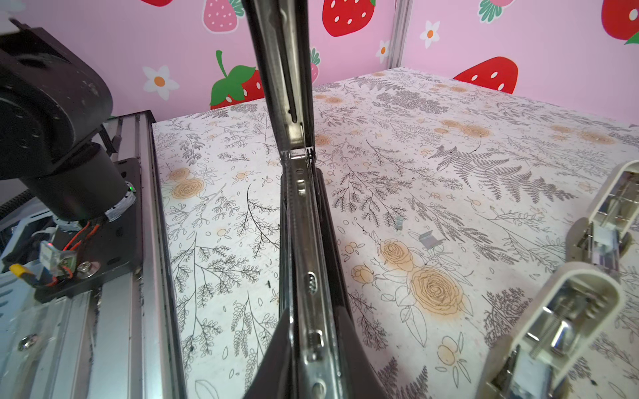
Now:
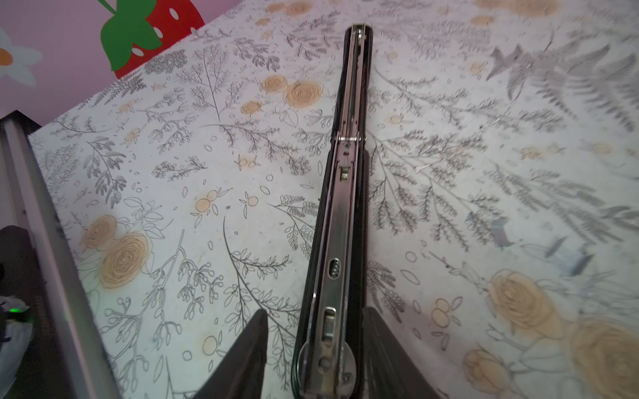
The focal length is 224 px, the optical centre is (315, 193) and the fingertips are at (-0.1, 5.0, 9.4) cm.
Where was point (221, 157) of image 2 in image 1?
[259, 158]
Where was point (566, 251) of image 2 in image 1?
[431, 238]
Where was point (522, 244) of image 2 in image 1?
[409, 231]
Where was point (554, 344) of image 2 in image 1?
[404, 272]
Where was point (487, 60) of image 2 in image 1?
[433, 149]
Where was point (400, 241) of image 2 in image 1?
[342, 215]
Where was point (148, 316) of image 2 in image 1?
[193, 213]
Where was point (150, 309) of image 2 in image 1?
[195, 211]
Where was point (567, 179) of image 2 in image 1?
[449, 211]
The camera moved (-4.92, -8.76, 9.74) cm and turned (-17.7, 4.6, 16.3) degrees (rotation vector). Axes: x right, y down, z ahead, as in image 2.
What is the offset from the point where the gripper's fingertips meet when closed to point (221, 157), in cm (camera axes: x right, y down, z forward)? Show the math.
In image 1: (259, 158)
Lens distortion: small
With the camera's turn undone = (259, 158) rotated by (17.7, -4.6, -16.3) degrees = (214, 103)
Disparity in y = 103 − 157 = -54 px
Pixels from centre = 103 − 193 = -90 px
Depth = (focal length × move down − pixels from centre × move ahead) ÷ disparity = (224 × (-8.76) − (-90) × 9.74) ÷ (-54) = (-1962.24 − (-876.6)) ÷ (-54) = -1085.64 ÷ (-54) = 20.1 cm
Right of the camera ≈ -8.4 cm
Down from the camera ≈ -3.0 cm
From the fingertips = (right, down, depth) − fingertips = (-8.4, -3.0, 20.1) − (-0.1, 5.0, 9.4) = (-8.3, -8.0, 10.7) cm
Between the fingers? no
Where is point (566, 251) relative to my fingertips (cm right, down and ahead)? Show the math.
In image 1: (431, 238)
Lens distortion: small
With the camera's turn undone = (431, 238) rotated by (17.7, -4.6, -16.3) degrees = (408, 138)
Disparity in x = 408 − 566 = -158 px
Pixels from centre = 408 − 315 = 93 px
Depth = (focal length × move right − pixels from centre × move ahead) ÷ disparity = (224 × (-4.92) − 93 × 9.74) ÷ (-158) = (-1102.08 − 905.82) ÷ (-158) = -2007.9 ÷ (-158) = 12.7 cm
Right of the camera ≈ 14.2 cm
Down from the camera ≈ 3.1 cm
From the fingertips = (right, down, depth) − fingertips = (14.2, 3.1, 12.7) − (-0.1, 5.0, 9.4) = (14.3, -1.9, 3.3) cm
Between the fingers? no
